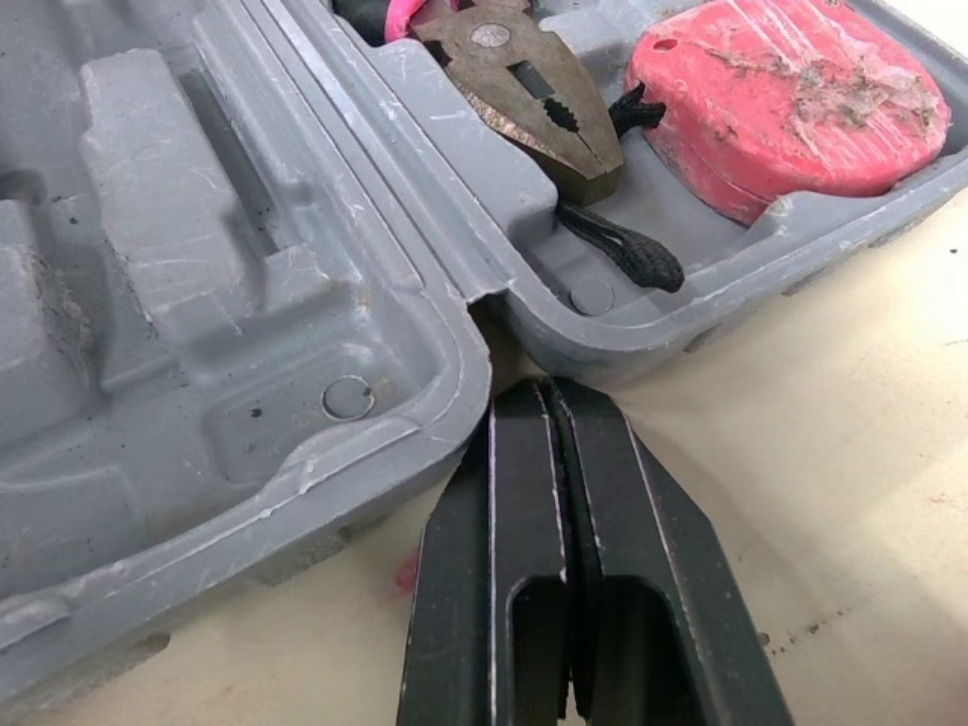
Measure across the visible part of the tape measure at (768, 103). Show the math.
Physical size ≈ 5.2 cm
Edge pixels: (647, 131), (924, 68)
Size in pixels = √((924 − 647)² + (131 − 68)²) = 284 px
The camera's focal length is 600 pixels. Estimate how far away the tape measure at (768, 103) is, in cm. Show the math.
Distance from the camera = focal length × physical size ÷ size in pixels = 600 × 5.2 ÷ 284 = 11.0 cm
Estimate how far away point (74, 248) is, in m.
0.10
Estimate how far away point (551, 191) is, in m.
0.10
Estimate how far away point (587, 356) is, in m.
0.08
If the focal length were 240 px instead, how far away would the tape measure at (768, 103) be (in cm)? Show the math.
Distance from the camera = focal length × physical size ÷ size in pixels = 240 × 5.2 ÷ 284 = 4.4 cm
